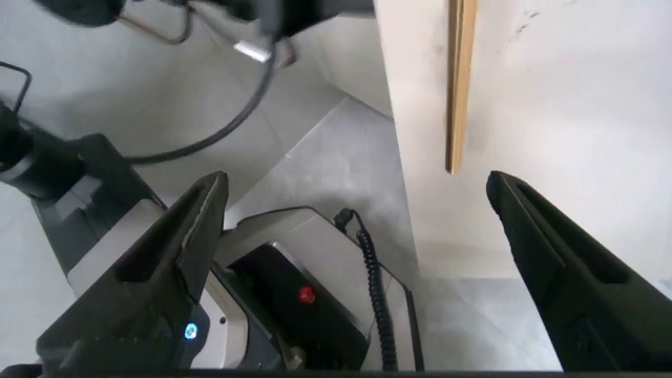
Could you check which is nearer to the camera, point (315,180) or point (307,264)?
Point (307,264)

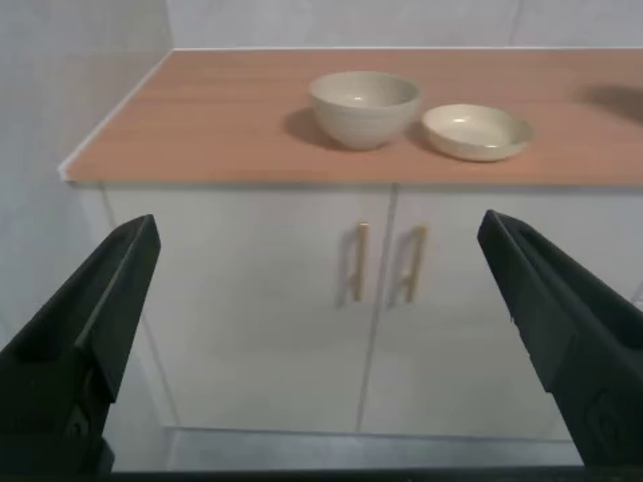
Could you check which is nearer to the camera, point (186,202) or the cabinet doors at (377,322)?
Point (186,202)

